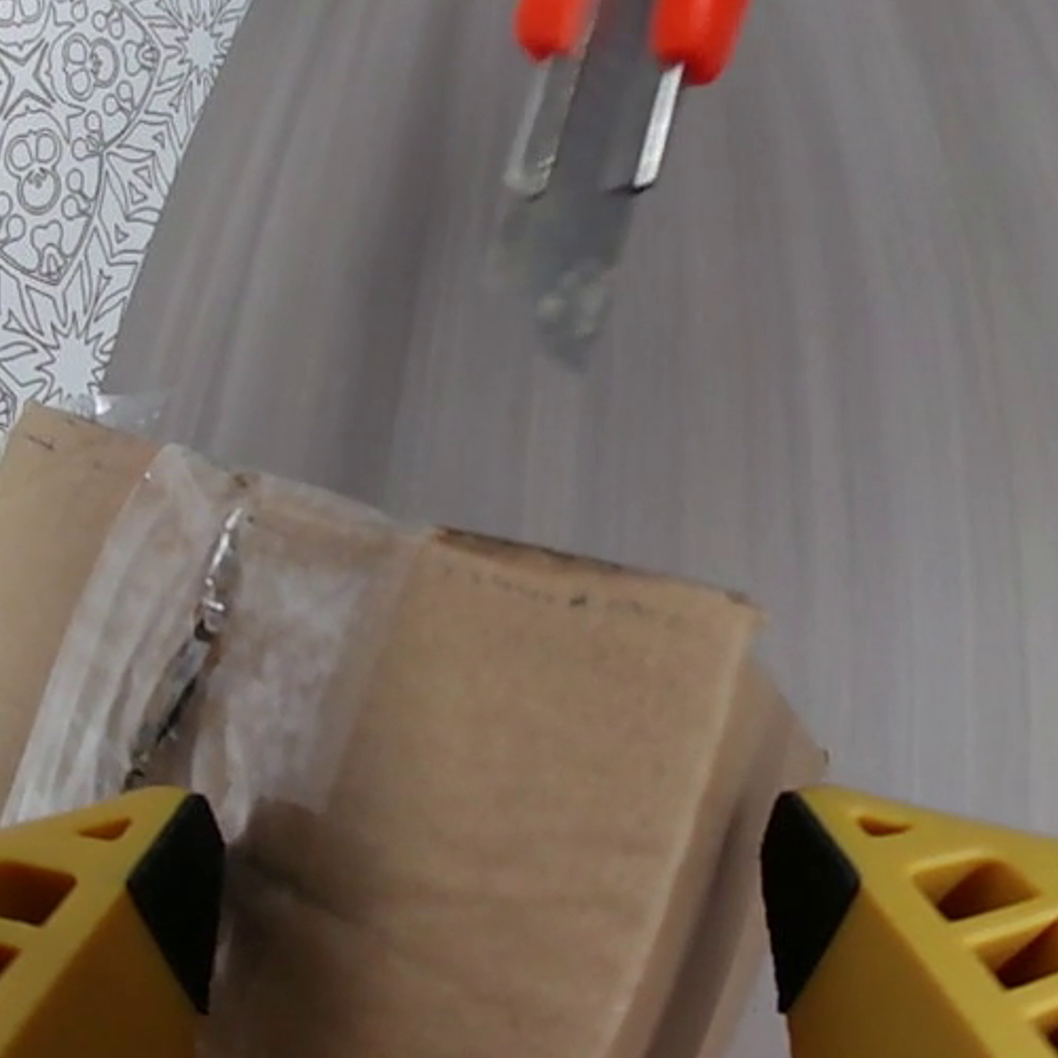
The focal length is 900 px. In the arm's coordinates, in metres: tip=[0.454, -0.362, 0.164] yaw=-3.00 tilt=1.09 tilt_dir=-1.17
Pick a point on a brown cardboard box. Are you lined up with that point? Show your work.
Brown cardboard box: pixel (517, 885)
Spot straight below the gripper: (503, 849)
Error right in the image ≈ 0.004 m
Error up in the image ≈ -0.005 m
Image right, in the arm's axes = (cos(yaw), sin(yaw)) = (cos(-3.00), sin(-3.00)) = (-0.990, -0.141)
Image up, in the arm's axes = (-sin(yaw), cos(yaw)) = (0.141, -0.990)
Move = error right × image right + error up × image up = 0.004 × (-0.990, -0.141) + (-0.005) × (0.141, -0.990) = (-0.005, 0.004) m
New position = tip + move = (0.454, -0.362) + (-0.005, 0.004) = (0.449, -0.358) m
Length of the move = √((-0.005)² + 0.004²) = 0.006 m
Lined up (within 0.02 m)? 0.006 < 0.02, so yes
